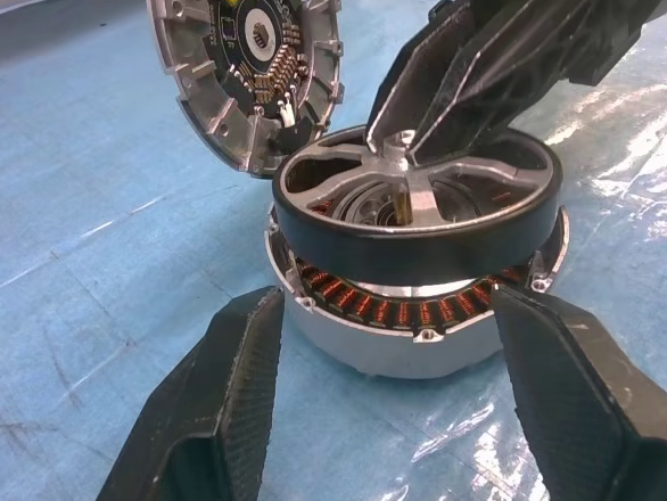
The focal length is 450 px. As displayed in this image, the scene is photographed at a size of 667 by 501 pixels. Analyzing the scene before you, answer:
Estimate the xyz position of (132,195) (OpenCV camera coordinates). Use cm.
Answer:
(-10.1, -2.8, 22.5)

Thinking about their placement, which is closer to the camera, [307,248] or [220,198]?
[307,248]

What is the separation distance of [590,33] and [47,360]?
0.207 metres

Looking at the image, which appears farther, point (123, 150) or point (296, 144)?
point (123, 150)

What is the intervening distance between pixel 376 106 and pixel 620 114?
169 mm

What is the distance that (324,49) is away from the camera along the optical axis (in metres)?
0.177

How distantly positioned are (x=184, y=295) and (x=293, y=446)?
7.5cm

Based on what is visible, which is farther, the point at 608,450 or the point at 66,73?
the point at 66,73

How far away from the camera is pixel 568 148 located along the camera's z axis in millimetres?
215

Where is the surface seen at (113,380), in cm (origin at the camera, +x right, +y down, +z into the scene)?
(-7.5, 4.5, 15.2)

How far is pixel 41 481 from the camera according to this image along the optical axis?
0.429ft

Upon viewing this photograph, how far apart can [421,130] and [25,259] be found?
0.185 metres

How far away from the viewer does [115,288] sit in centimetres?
18.1

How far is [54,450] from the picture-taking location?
0.137m

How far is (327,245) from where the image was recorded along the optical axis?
0.111 m

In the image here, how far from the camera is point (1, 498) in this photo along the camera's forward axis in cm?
12.9

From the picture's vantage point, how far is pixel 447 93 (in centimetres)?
11.6
